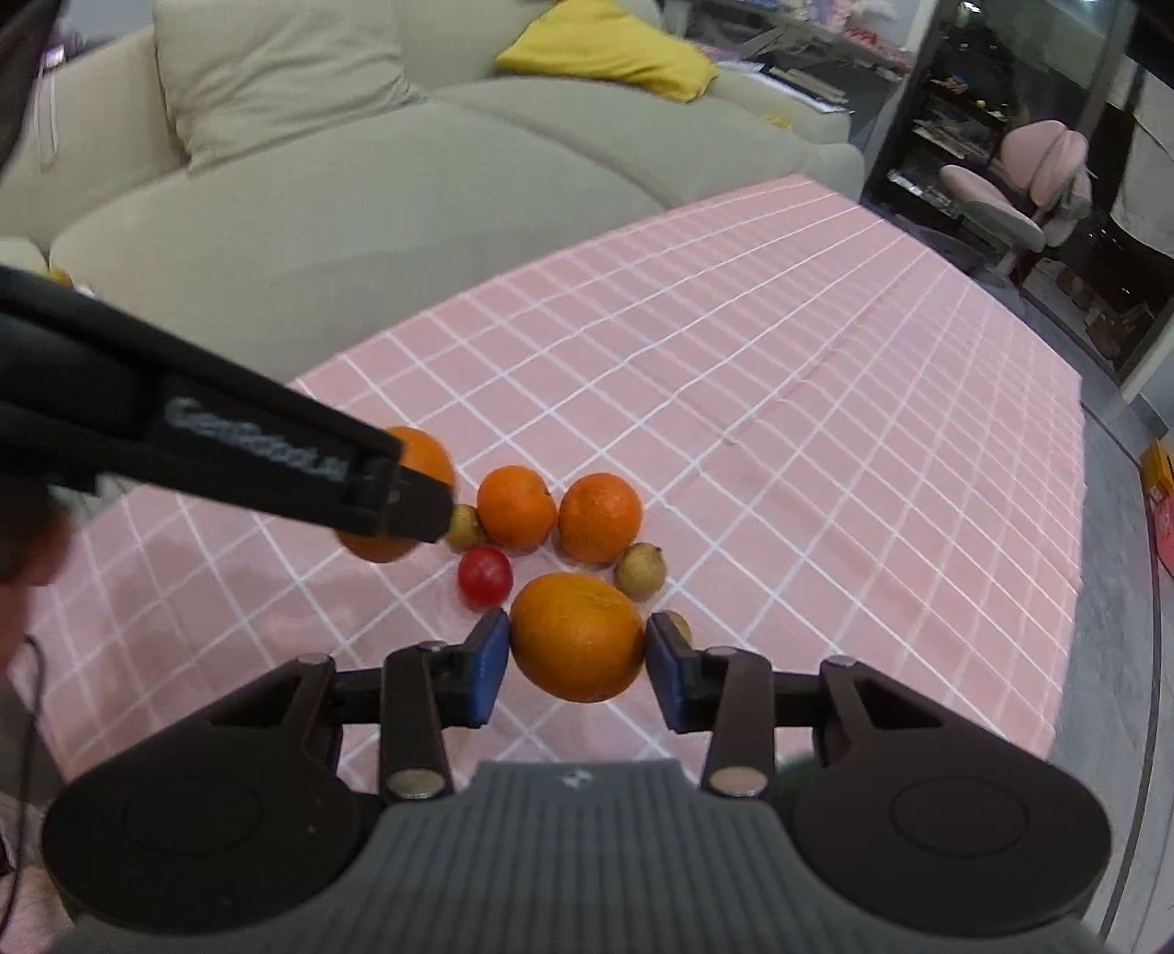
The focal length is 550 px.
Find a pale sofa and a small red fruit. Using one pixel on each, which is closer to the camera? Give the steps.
Pale sofa: pixel (352, 169), depth ≈ 54.6 cm
Small red fruit: pixel (483, 577), depth ≈ 26.5 cm
Depths: 26.5 < 54.6
Answer: small red fruit
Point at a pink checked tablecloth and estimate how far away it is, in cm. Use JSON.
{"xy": [807, 410], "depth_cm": 40.5}
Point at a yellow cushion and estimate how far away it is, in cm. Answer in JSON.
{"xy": [608, 48], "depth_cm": 90.3}
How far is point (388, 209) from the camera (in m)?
0.500
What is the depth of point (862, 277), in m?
0.580
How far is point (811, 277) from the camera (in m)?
0.548
